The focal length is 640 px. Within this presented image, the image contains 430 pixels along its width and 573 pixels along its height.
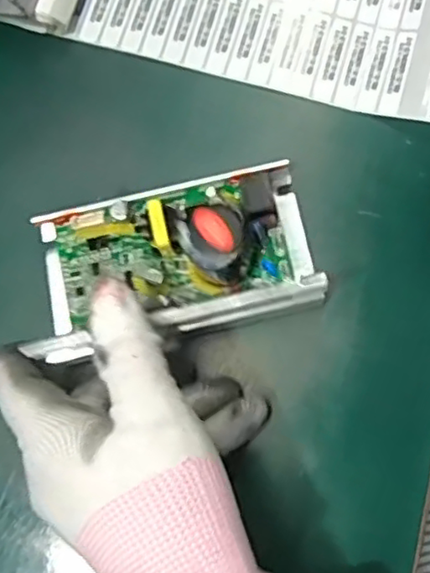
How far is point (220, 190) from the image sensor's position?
32.0 centimetres

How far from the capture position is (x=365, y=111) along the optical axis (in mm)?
335

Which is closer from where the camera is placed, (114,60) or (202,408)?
(202,408)

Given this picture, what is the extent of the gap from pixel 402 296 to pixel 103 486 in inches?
6.75

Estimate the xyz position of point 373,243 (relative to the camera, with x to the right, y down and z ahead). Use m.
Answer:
(0.081, -0.022, 0.322)

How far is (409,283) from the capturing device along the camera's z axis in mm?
317

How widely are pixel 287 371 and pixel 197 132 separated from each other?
13.5cm

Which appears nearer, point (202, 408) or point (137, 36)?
point (202, 408)

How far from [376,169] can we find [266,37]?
97 millimetres

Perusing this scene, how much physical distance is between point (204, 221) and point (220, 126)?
91 mm

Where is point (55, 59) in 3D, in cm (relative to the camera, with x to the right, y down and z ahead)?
(-8.5, -12.4, 36.1)

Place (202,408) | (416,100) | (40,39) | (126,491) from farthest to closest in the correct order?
1. (40,39)
2. (416,100)
3. (202,408)
4. (126,491)

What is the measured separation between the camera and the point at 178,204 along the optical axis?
322 mm

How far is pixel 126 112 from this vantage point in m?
0.351

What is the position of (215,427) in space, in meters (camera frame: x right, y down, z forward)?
(0.001, 0.063, 0.293)

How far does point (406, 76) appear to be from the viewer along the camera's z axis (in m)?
0.332

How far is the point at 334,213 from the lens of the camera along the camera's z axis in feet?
1.069

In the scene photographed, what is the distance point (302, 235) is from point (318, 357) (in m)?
0.063

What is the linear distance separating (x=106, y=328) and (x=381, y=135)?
7.10 inches

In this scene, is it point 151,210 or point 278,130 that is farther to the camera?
point 278,130

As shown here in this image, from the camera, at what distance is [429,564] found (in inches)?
17.94

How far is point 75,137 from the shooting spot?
352 millimetres

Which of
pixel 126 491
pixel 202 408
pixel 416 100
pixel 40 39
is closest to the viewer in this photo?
pixel 126 491
